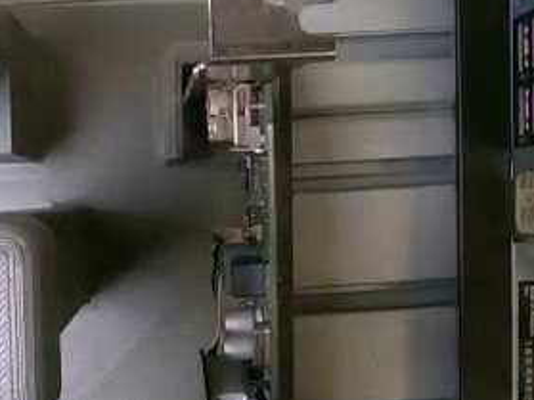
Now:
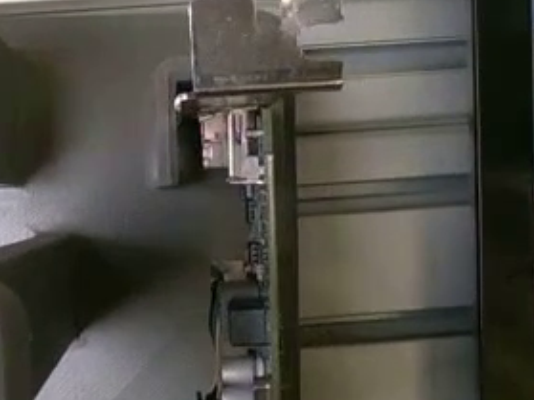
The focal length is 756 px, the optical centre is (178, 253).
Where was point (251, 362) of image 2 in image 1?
[251, 313]
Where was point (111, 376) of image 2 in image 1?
[119, 338]
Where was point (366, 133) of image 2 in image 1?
[357, 116]
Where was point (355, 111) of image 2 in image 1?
[346, 96]
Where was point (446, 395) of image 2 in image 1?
[430, 360]
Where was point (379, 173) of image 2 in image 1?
[369, 153]
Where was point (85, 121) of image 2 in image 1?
[97, 102]
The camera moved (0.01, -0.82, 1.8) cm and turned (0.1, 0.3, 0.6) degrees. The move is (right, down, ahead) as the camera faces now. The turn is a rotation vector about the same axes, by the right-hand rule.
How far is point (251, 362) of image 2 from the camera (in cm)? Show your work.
In image 1: (251, 313)
Lens distortion: small
With the camera's turn undone = (251, 313) rotated by (-0.1, -0.3, -0.6) degrees = (248, 314)
Shift in y = 314 - 362 = -48 px
Pixels from centre = 314 - 253 = 61 px
Depth = (focal length * move down - pixels from centre * move ahead) / shift = (756 * (-0.82) - 61 * 1.8) / (-48) = (-619.92 - 109.8) / (-48) = -729.72 / (-48) = 15.2 cm
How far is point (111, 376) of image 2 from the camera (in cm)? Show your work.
In image 1: (119, 338)
Lens distortion: small
With the camera's turn undone = (119, 338) rotated by (-0.1, -0.3, -0.6) degrees = (116, 340)
Shift in y = 340 - 376 = -36 px
Pixels from centre = 340 - 253 = 87 px
Depth = (focal length * move down - pixels from centre * move ahead) / shift = (756 * (-0.82) - 87 * 1.8) / (-36) = (-619.92 - 156.6) / (-36) = -776.52 / (-36) = 21.6 cm
